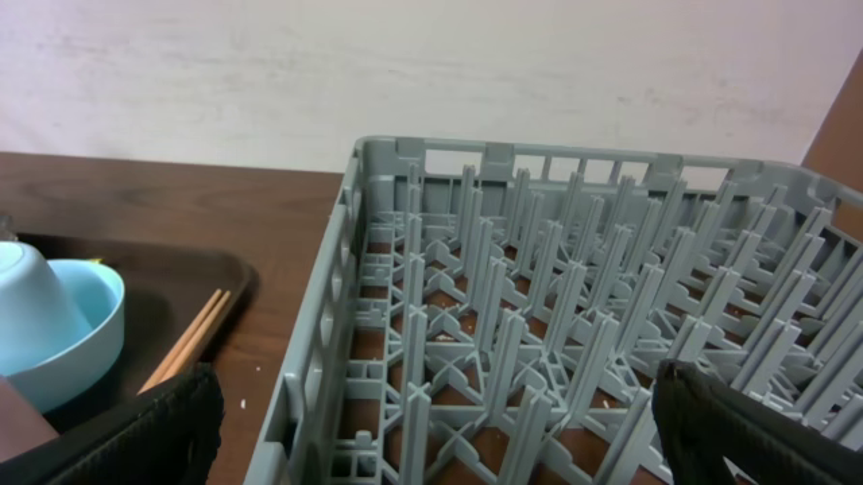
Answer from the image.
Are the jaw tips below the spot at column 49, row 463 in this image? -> No.
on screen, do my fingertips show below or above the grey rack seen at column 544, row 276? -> Below.
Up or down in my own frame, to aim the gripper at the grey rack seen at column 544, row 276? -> Down.
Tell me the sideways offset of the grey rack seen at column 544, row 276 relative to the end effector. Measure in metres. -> Right 0.092 m.
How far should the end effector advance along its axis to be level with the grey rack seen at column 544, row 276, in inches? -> 9.3 in.
